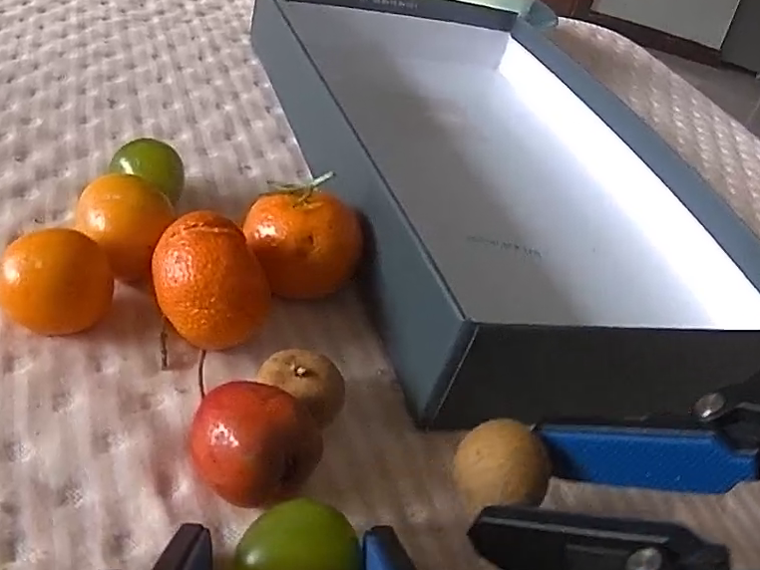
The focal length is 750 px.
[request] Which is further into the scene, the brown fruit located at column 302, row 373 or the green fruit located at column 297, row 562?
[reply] the brown fruit
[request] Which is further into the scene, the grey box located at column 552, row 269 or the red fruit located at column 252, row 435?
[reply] the grey box
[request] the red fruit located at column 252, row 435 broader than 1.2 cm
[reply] yes
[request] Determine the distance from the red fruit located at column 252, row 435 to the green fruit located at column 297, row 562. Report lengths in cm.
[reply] approx. 3.3 cm
